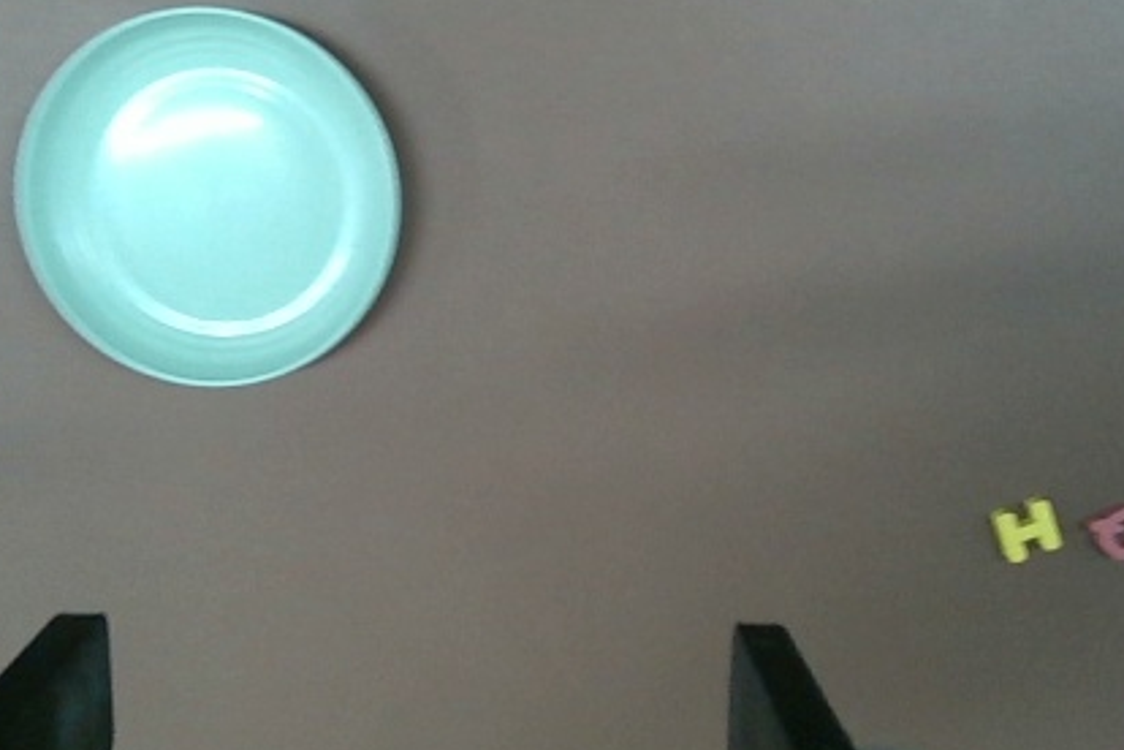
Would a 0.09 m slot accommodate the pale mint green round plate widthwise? nope
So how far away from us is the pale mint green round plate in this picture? 0.568 m
